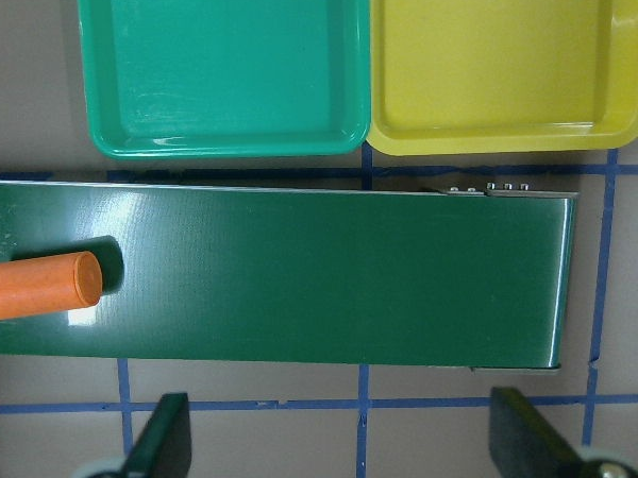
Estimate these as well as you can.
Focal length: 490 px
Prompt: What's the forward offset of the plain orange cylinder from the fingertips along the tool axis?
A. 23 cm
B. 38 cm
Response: A

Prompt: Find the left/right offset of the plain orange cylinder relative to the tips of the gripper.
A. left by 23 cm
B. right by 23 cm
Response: A

